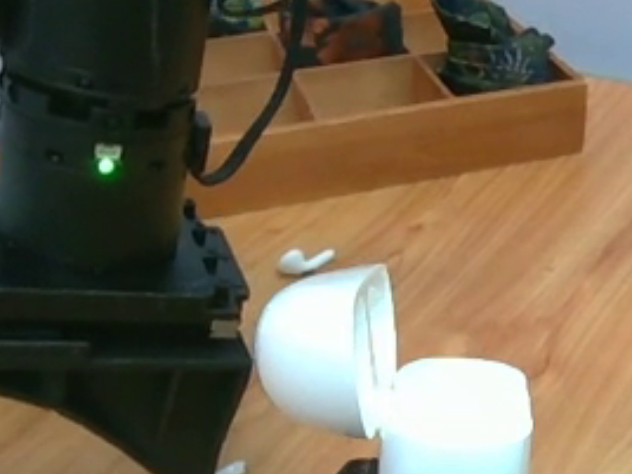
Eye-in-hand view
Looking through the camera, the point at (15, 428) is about forty-three centimetres away.
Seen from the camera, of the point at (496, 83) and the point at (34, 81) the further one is the point at (496, 83).
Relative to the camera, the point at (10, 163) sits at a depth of twenty-nine centimetres.
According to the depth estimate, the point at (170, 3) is twenty-seven centimetres from the camera.
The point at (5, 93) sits twenty-eight centimetres from the camera.
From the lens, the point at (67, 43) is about twenty-seven centimetres away.
